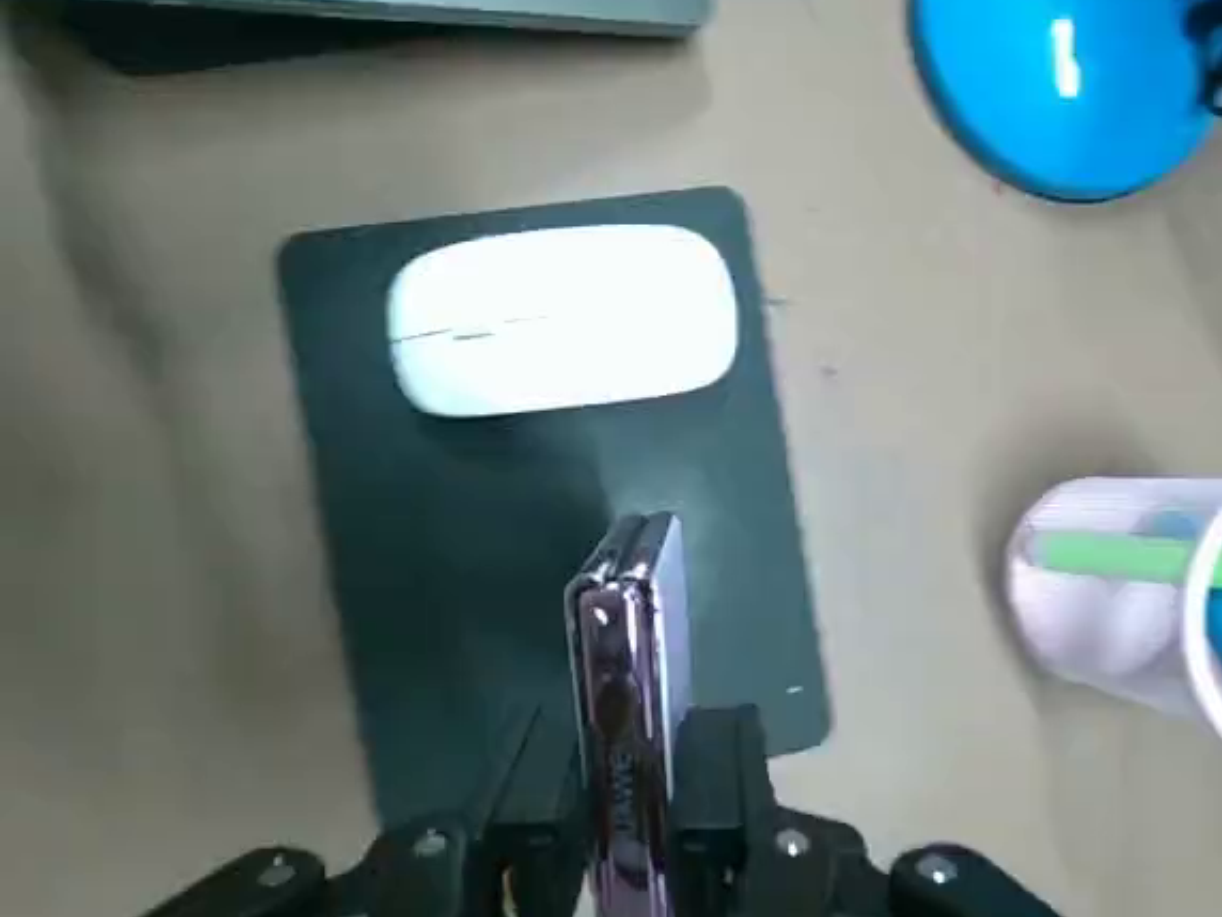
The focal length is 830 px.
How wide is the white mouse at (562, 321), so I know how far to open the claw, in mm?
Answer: about 57 mm
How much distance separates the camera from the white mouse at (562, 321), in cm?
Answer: about 26.3 cm
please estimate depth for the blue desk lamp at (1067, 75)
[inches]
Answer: about 12.5 in
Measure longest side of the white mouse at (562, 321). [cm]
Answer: about 11.3 cm
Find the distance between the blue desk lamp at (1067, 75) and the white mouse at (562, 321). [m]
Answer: about 0.223 m
